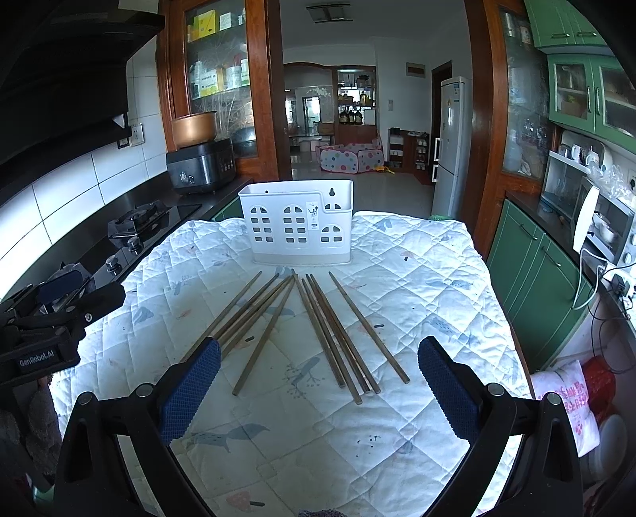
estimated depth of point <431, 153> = 141.3 inches.
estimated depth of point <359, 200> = 111.8 inches.
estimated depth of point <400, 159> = 153.0 inches.
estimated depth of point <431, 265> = 17.0 inches.
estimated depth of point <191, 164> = 34.7 inches.
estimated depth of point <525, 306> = 31.8 inches.
